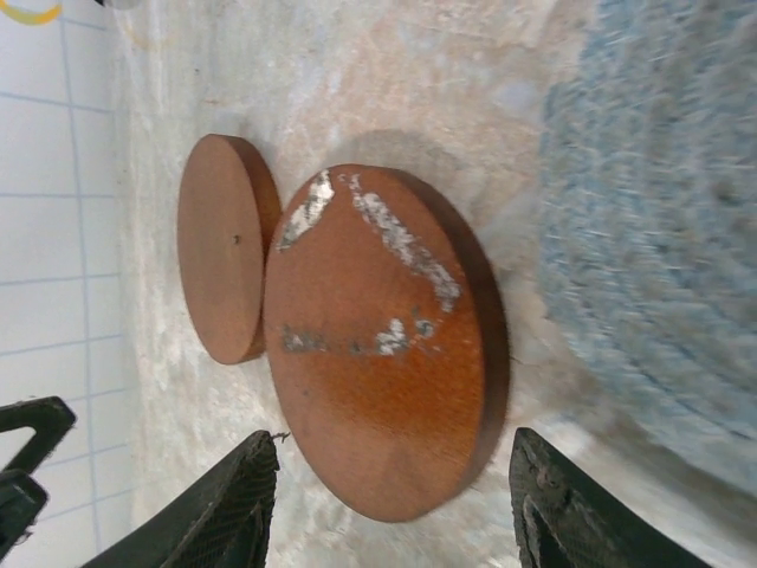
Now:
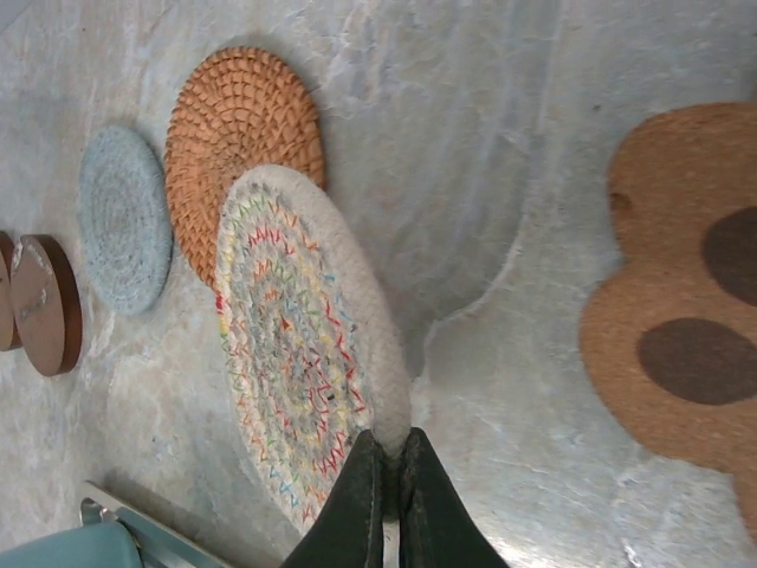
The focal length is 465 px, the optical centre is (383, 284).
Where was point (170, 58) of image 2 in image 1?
out of view
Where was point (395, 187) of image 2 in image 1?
out of view
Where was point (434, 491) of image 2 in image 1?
on the gripper
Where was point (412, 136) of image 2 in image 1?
out of view
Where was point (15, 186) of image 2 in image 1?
[269, 37]
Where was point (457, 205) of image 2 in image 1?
out of view
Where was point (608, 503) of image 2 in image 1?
out of view
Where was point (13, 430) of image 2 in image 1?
[189, 432]
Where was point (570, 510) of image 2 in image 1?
out of view
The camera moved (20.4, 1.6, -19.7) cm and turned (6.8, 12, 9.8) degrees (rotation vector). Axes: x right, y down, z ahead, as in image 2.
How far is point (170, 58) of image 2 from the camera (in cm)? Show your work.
In image 1: out of view, so can't triangulate
Estimated depth ≈ 22.6 cm
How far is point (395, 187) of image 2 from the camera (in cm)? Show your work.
In image 1: out of view, so can't triangulate
Estimated depth ≈ 15.6 cm
